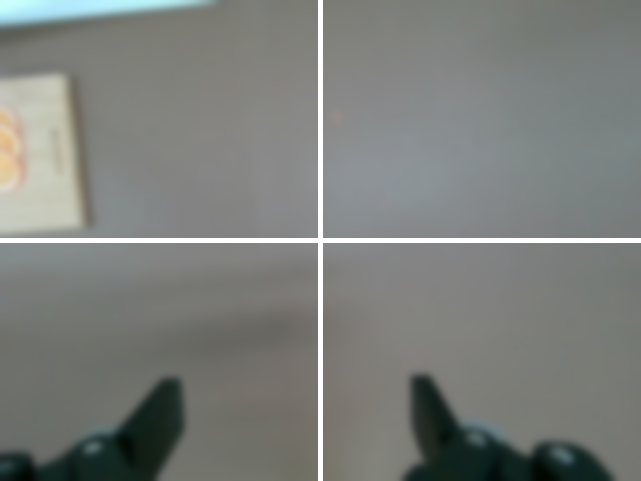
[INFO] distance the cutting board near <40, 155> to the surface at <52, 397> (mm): 396
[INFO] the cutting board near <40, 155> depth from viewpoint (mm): 596
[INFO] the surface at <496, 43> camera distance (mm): 582
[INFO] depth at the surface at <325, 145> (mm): 601
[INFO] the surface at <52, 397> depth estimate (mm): 642
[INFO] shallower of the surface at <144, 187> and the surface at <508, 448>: surface at <508, 448>
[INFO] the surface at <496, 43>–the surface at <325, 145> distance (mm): 301
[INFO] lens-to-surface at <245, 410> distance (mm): 633
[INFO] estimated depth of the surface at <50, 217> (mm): 605
